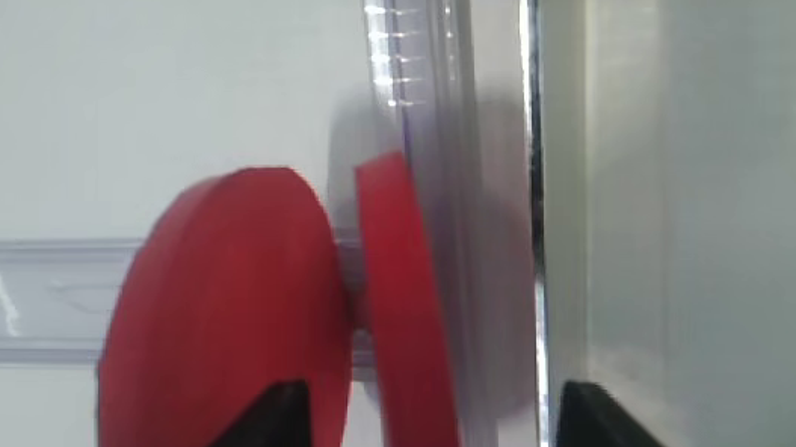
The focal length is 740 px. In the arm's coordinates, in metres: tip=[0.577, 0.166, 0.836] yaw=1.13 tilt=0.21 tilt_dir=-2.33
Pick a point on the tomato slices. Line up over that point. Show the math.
Tomato slices: at (394, 408)
Going straight down, the gripper lands at: (433, 410)
Offset right in the image ≈ -0.001 m
Offset up in the image ≈ 0.012 m
Image right, in the arm's axes = (cos(yaw), sin(yaw)) = (cos(1.13), sin(1.13)) = (0.427, 0.904)
Image up, in the arm's axes = (-sin(yaw), cos(yaw)) = (-0.904, 0.427)
Move = offset right · image right + offset up · image up = -0.001 · (0.427, 0.904) + 0.012 · (-0.904, 0.427) = (-0.011, 0.004) m
New position = tip + move = (0.577, 0.166) + (-0.011, 0.004) = (0.566, 0.170) m
Length of the move = √((-0.011)² + 0.004²) = 0.012 m
Lined up before moving (within 0.02 m)? 0.012 < 0.02, so yes
